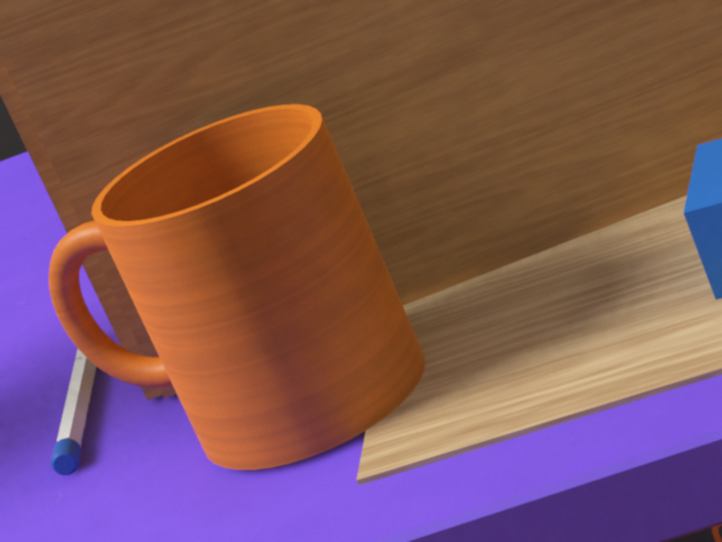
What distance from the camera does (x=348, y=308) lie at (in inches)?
27.95

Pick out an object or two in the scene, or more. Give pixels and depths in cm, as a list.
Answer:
- pencil [74,416]: 80.1 cm

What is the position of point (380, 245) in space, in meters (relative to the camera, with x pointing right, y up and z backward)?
(0.006, 0.009, -0.786)

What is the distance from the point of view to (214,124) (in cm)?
75.5

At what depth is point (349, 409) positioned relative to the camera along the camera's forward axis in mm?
714

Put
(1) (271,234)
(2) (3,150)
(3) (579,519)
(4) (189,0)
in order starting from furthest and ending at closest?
(2) (3,150) > (4) (189,0) > (1) (271,234) > (3) (579,519)

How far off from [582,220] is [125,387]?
0.172 meters

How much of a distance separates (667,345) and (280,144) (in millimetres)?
144

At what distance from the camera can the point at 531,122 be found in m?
0.773

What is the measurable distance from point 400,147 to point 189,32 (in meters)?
0.078

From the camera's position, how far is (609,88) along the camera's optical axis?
2.525 feet

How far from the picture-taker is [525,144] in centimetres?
77.5

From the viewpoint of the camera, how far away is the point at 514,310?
29.72 inches

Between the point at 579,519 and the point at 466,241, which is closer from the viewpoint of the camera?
the point at 579,519

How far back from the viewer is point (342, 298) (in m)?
0.708

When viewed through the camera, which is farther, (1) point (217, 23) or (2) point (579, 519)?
(1) point (217, 23)

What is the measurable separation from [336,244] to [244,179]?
6.5 cm

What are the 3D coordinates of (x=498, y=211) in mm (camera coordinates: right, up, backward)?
(46, 20, -783)
